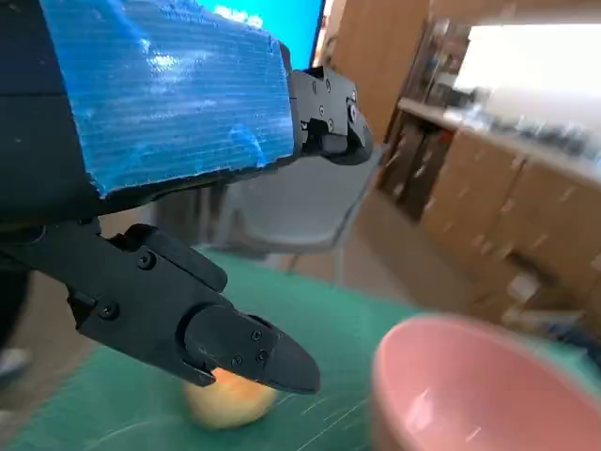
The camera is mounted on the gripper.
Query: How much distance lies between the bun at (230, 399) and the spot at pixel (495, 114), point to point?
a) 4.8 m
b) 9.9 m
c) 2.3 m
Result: c
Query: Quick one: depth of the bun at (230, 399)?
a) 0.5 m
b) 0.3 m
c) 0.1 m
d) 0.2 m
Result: b
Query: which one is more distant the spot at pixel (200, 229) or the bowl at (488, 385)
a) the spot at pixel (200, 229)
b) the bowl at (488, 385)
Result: a
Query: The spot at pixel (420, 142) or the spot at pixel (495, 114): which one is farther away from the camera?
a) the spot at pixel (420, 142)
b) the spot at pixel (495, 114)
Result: a
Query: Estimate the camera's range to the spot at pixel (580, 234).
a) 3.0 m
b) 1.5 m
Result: b
